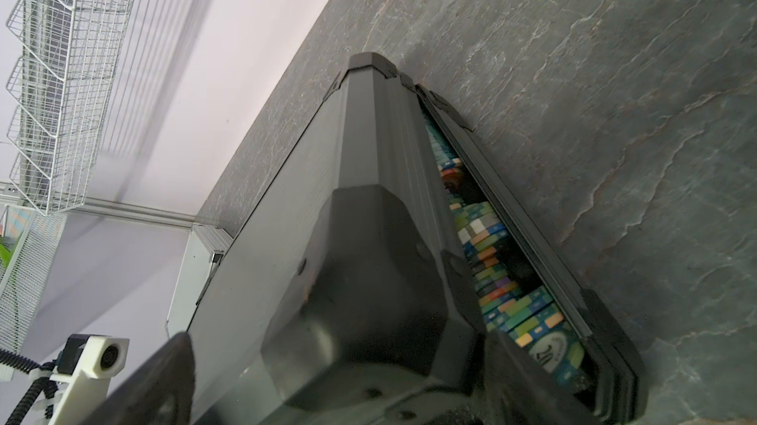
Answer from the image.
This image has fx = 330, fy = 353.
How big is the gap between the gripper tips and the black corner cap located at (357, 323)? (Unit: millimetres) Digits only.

19

